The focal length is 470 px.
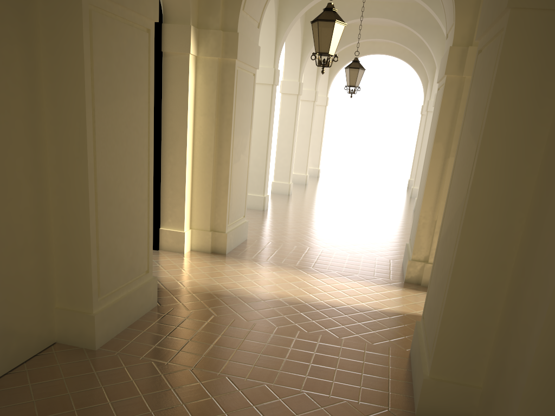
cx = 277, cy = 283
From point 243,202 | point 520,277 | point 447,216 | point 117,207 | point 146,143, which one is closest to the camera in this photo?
point 520,277

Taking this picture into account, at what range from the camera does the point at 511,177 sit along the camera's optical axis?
390cm

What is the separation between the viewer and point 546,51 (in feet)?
11.8

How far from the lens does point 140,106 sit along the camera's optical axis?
5508 millimetres

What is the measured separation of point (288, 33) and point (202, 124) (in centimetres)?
614

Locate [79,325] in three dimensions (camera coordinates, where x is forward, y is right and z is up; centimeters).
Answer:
(527, -220, -47)

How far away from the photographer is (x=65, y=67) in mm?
4476

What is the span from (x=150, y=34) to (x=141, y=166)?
149cm

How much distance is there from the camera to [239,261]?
9.10 meters

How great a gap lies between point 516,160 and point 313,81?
18.0 metres

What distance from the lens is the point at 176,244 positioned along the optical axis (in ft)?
30.3

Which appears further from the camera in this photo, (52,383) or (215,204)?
(215,204)

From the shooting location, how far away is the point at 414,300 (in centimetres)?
790

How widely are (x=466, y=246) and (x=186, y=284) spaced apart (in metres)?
4.71

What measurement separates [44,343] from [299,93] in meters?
14.2

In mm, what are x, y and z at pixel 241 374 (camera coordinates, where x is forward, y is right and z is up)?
(5127, -389, -976)

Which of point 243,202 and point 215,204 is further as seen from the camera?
point 243,202

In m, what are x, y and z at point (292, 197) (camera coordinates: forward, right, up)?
(17.43, 0.57, 3.15)

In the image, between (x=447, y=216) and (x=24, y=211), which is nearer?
(x=24, y=211)

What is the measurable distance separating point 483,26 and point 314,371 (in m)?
3.85

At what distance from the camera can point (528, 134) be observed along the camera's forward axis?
378cm

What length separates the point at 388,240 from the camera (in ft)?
39.8

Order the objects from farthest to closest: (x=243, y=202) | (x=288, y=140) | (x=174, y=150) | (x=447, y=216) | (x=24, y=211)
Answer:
(x=288, y=140)
(x=243, y=202)
(x=174, y=150)
(x=447, y=216)
(x=24, y=211)
